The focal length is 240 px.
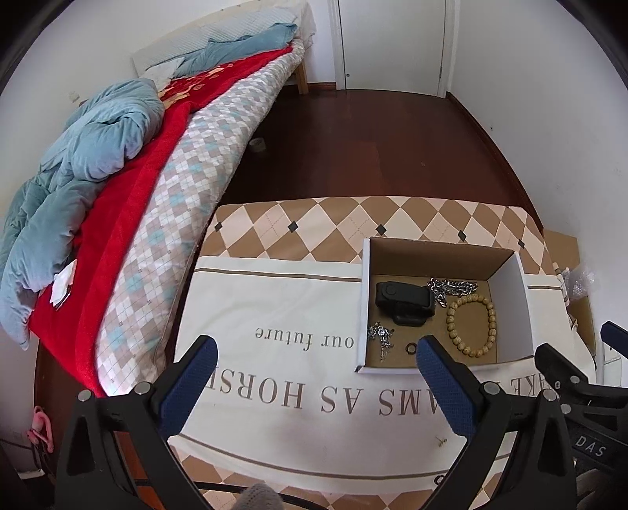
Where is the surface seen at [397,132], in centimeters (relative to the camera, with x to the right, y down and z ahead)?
(47.2, -77.5, 119.0)

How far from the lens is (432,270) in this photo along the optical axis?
0.259m

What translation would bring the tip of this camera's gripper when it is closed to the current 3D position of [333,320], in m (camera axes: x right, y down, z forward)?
(0.020, 0.026, 0.133)

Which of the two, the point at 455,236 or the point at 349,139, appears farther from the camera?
the point at 349,139

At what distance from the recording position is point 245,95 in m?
0.631

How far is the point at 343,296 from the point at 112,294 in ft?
1.145

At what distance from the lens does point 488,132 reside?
103.7cm

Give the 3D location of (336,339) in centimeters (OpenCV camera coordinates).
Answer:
(2.3, 7.9, 25.3)

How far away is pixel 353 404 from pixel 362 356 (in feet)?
0.274

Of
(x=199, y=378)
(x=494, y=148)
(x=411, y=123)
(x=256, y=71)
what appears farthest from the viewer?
(x=411, y=123)

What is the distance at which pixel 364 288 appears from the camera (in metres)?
0.203

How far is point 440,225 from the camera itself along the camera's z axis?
1.018ft

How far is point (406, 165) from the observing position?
3.386 feet

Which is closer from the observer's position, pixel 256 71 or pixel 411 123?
pixel 256 71

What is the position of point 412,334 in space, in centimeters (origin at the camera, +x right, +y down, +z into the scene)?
(10.7, 7.5, 24.4)

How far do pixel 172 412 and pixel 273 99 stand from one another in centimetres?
99.2

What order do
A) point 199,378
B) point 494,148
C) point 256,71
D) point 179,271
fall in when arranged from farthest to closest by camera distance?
1. point 494,148
2. point 256,71
3. point 179,271
4. point 199,378

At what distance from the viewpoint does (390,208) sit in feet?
1.089

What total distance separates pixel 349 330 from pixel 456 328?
127 mm

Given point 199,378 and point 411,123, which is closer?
point 199,378

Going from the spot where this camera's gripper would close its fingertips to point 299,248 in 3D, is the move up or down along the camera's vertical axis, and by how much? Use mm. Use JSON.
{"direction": "up", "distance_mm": 58}

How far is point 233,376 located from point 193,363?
185 mm

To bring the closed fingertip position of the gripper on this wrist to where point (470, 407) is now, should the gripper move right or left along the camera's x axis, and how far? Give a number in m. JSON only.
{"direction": "right", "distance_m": 0.051}

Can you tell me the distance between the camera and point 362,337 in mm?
182

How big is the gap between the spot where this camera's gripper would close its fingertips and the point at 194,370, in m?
0.069

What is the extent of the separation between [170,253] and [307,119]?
4.485 feet

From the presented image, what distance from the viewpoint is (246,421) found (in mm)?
215
